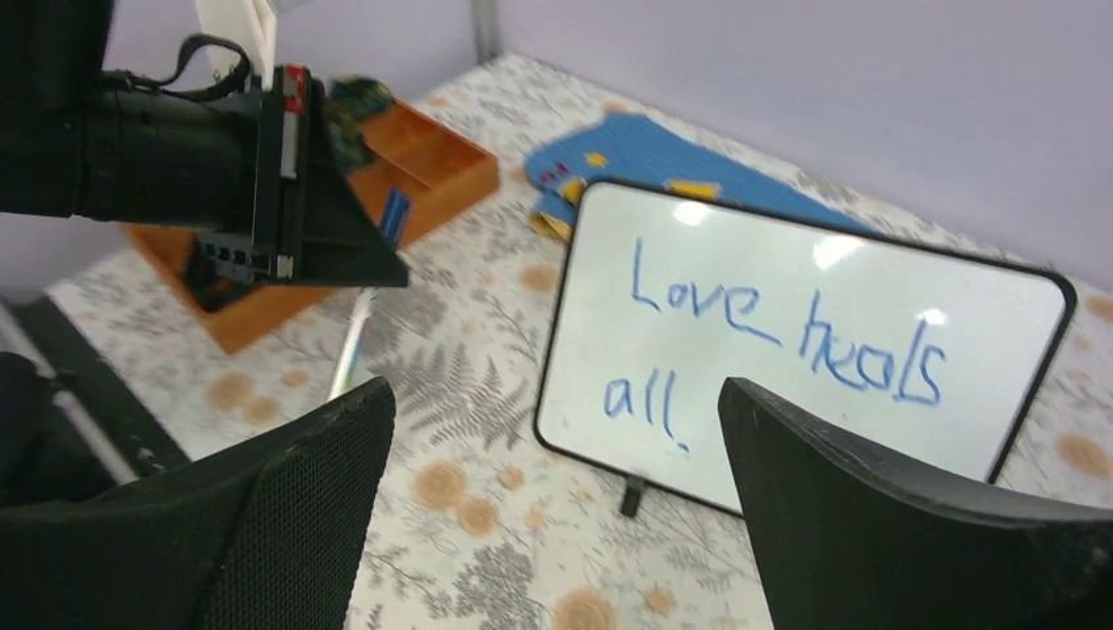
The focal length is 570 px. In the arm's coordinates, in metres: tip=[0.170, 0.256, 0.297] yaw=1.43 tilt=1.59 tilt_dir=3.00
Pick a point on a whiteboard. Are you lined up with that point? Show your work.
Whiteboard: pixel (894, 334)
Where the gripper would land if lowered vertically: below the picture
Offset right in the picture ≈ 0.202 m
Offset up in the picture ≈ 0.135 m
Picture right, in the arm's axes = (cos(yaw), sin(yaw)) = (cos(1.43), sin(1.43)) = (0.140, 0.990)
Picture up, in the arm's axes = (-sin(yaw), cos(yaw)) = (-0.990, 0.140)
Move = offset right × picture right + offset up × picture up = 0.202 × (0.140, 0.990) + 0.135 × (-0.990, 0.140) = (-0.105, 0.219) m
Goal = tip + move = (0.170, 0.256) + (-0.105, 0.219) = (0.065, 0.475) m
Distance to move = √((-0.105)² + 0.219²) = 0.243 m
Lined up (within 0.02 m)? 0.243 ≥ 0.02, so no
